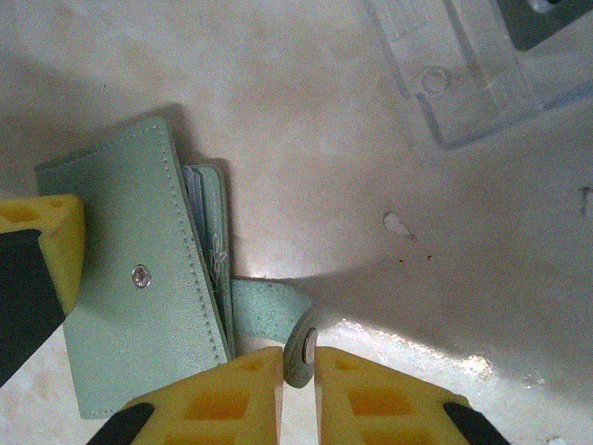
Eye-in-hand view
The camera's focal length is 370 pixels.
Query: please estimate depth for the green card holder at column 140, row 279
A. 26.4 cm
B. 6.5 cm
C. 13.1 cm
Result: C
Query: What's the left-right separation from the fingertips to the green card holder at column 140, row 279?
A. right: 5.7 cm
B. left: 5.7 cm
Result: B
